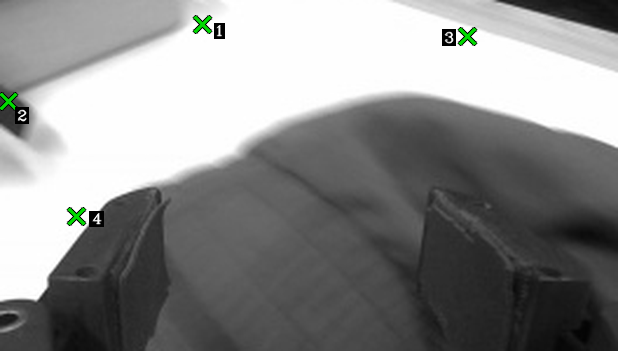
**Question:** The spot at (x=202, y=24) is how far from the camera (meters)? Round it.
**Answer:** The spot at (x=202, y=24) sits about 0.49 metres away.

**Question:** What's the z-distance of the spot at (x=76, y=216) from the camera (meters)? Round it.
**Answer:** Close to 0.29 metres.

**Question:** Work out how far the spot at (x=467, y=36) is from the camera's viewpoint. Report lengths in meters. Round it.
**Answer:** 0.45 metres.

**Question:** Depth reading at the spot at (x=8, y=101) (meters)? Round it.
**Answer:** Estimated at 0.32 metres.

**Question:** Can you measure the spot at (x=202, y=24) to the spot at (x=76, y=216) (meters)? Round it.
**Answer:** Around 0.26 metres, point to point.

